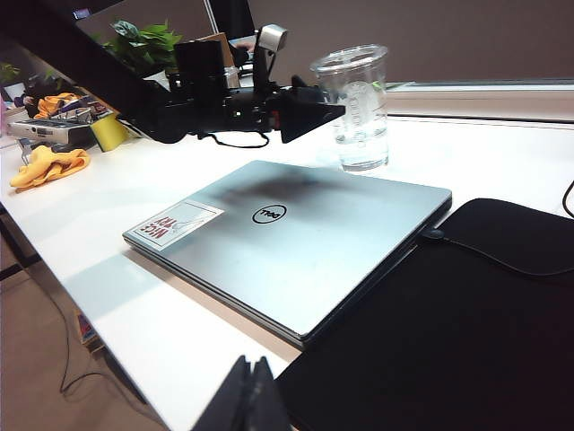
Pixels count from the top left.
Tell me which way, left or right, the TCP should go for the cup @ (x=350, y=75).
right
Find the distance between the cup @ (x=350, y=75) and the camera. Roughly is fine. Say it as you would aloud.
four hundred sixty-five millimetres
